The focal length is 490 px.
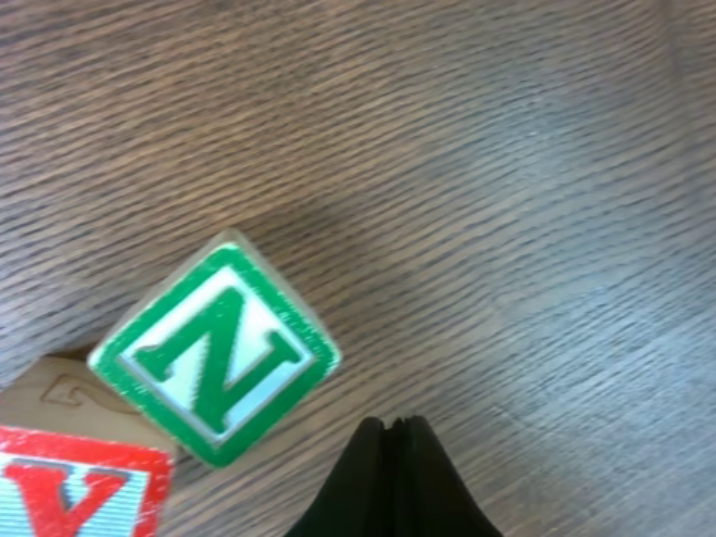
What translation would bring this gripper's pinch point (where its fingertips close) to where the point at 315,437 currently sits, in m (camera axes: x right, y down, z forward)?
(-0.017, 0.008, 0.027)

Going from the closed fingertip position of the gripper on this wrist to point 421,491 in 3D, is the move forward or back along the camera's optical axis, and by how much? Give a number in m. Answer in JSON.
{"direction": "back", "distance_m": 0.032}

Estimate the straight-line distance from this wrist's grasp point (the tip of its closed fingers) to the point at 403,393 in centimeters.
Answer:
3.1

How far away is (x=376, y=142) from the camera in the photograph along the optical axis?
0.114 m

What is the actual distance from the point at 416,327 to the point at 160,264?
0.202ft

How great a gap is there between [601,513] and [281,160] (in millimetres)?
146

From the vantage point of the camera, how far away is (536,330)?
0.132 meters

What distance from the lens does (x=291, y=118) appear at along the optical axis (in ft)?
0.358

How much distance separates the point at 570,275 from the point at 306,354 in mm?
84

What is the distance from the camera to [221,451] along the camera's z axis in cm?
8.5

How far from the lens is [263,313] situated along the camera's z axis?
0.083 meters

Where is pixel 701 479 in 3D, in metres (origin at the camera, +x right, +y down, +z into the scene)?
(0.120, 0.074, 0.158)

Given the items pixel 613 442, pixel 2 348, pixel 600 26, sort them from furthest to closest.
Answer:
pixel 613 442 → pixel 600 26 → pixel 2 348

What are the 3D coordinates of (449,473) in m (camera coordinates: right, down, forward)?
(0.013, 0.030, 0.069)

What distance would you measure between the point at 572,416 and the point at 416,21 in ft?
0.385

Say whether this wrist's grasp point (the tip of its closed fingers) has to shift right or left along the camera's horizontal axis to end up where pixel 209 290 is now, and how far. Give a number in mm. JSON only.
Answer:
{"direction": "left", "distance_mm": 31}

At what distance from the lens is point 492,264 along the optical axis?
12.6 cm

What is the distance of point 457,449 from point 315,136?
91 mm

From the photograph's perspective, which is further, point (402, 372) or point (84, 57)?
point (402, 372)

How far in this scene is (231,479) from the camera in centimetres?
11.8

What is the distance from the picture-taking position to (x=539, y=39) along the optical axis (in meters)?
0.120

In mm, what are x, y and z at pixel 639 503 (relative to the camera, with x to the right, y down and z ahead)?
(94, 78, 152)

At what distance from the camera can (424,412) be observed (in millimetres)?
128

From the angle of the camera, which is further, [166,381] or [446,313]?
[446,313]

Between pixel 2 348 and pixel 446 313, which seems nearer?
pixel 2 348

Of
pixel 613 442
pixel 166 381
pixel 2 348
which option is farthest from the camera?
pixel 613 442
